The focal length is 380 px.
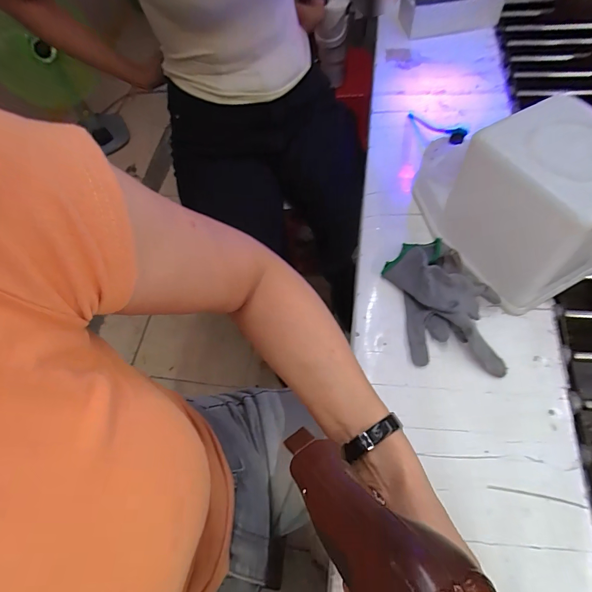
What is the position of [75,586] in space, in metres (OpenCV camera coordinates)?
(-0.094, 0.124, 0.164)

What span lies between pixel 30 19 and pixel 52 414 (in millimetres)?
811

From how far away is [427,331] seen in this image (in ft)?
1.496

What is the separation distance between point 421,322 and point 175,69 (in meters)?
0.591

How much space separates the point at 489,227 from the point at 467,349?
6.67 inches

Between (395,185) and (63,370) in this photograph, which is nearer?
(63,370)

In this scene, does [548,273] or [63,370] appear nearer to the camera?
[63,370]

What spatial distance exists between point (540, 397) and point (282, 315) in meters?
0.305

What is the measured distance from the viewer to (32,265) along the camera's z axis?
0.142m

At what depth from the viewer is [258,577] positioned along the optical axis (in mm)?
379

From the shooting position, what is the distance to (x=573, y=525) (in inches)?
13.99

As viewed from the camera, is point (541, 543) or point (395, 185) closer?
point (541, 543)

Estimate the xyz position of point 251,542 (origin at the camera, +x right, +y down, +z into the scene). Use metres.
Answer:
(-0.043, 0.240, 0.372)

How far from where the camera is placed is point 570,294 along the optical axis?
509 mm

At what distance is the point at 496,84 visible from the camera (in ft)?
2.331

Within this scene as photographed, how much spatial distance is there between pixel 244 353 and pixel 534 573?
1.065m

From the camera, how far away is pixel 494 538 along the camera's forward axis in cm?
35.7

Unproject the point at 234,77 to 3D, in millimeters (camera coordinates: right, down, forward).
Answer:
(-106, -377, 662)

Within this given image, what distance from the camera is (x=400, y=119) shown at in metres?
0.683

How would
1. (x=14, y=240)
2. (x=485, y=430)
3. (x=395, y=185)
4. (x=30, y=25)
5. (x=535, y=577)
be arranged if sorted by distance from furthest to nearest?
(x=30, y=25)
(x=395, y=185)
(x=485, y=430)
(x=535, y=577)
(x=14, y=240)

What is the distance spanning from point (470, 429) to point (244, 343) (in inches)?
38.86

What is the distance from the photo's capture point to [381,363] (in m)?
0.444

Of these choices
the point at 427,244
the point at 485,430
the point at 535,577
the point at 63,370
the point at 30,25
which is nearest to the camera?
the point at 63,370
